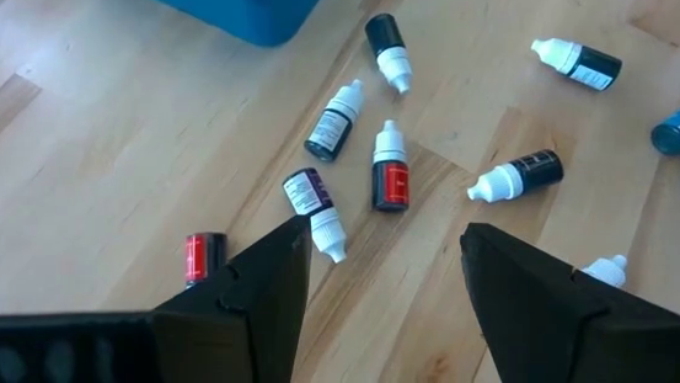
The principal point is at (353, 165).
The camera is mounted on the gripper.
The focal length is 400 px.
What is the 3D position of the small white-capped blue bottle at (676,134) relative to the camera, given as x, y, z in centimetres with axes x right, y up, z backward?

(17.8, 1.7, -21.7)

